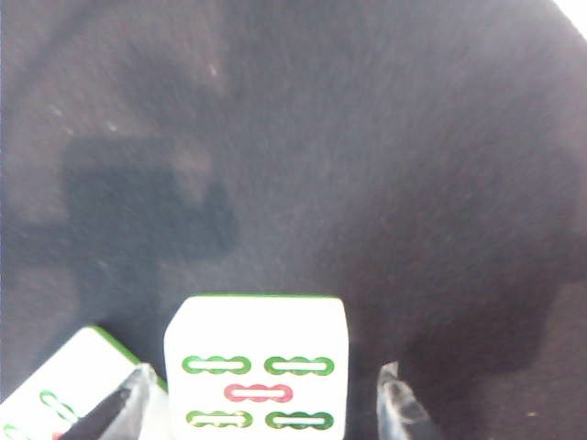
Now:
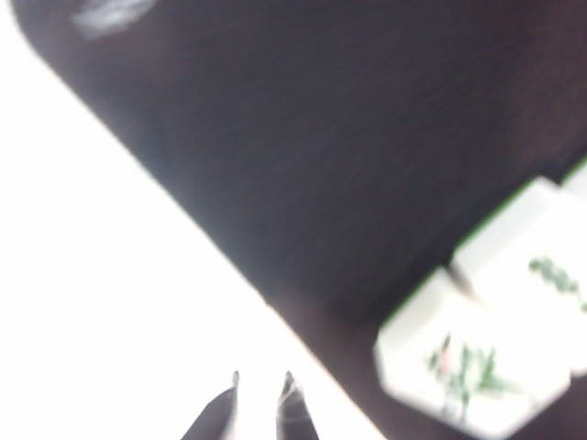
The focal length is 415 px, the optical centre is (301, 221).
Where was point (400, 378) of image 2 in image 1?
out of view
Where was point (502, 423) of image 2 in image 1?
out of view
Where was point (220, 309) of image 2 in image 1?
out of view
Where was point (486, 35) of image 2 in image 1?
out of view
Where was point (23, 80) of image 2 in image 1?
out of view
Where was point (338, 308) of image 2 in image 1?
out of view
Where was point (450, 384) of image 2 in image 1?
out of view
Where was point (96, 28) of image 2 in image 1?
out of view
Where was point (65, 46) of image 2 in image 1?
out of view
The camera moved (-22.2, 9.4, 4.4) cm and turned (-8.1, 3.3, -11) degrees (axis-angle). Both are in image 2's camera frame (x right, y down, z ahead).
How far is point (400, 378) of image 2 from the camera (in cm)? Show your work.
Match in image 1: out of view, so can't triangulate
Depth ≈ 12.2 cm
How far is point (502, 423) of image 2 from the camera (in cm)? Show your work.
Match in image 1: out of view, so can't triangulate
Depth ≈ 12.7 cm
